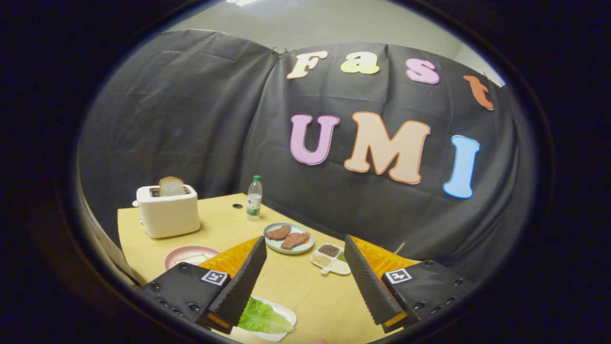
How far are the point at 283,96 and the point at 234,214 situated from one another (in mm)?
817

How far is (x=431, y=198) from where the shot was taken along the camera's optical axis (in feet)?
1.58

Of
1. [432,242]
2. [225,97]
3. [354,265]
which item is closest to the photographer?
[354,265]

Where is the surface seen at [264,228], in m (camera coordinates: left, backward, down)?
(0.195, -0.626, 0.248)

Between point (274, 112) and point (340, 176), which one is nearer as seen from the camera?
point (340, 176)

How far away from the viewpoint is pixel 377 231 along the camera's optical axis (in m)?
0.62

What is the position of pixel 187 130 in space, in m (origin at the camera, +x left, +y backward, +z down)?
(0.710, -0.659, -0.319)

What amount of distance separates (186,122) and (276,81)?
0.66 metres

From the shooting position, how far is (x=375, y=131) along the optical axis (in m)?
0.59

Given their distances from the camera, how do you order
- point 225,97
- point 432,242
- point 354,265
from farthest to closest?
point 225,97 > point 432,242 > point 354,265

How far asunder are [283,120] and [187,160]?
2.114 feet

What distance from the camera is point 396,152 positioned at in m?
0.55

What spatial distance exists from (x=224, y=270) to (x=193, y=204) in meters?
0.47

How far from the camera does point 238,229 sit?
22.26 inches

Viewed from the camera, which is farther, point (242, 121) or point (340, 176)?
point (242, 121)

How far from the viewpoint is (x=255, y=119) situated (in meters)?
0.95

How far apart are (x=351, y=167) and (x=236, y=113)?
0.82 m

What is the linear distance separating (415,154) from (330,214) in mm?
500

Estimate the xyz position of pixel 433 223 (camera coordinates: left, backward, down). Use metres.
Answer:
(-0.516, -0.476, 0.217)

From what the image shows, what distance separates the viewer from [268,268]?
0.39 metres

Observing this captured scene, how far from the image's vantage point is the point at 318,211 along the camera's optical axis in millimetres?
780

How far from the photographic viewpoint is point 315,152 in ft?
2.48

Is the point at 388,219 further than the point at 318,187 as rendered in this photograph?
No
